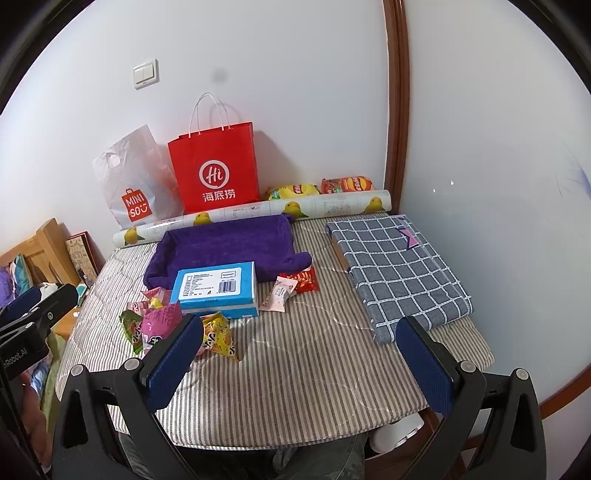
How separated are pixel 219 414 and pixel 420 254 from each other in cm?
49.7

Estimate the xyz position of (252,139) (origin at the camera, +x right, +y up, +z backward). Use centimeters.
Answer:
(-12.4, 28.9, -52.9)

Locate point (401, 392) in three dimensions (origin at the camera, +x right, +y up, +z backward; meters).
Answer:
(0.149, -0.209, -0.265)

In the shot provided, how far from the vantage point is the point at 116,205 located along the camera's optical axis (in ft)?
1.70

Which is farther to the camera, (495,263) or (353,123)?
(353,123)

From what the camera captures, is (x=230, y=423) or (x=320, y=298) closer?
(x=230, y=423)

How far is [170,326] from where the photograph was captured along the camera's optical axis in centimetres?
29.7

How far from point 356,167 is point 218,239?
51.6 cm

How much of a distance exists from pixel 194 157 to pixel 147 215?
0.23 m

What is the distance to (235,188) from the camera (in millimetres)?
592

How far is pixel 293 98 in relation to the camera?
573 millimetres

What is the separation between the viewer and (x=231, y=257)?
1.700 feet

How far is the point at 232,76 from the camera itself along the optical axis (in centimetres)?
49.5

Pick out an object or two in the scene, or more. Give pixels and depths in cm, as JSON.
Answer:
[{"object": "red sachet", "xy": [304, 281], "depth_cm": 42.6}, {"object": "blue box", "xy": [218, 290], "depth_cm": 36.2}, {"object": "folded checked cloth", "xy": [398, 269], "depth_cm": 43.3}, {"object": "pale pink sachet", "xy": [278, 295], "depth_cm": 40.1}]

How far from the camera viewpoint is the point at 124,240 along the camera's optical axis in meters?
0.55

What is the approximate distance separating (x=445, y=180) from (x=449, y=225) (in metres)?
0.12

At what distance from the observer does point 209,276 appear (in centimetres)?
38.9

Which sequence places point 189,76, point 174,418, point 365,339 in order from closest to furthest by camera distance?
point 174,418 → point 365,339 → point 189,76
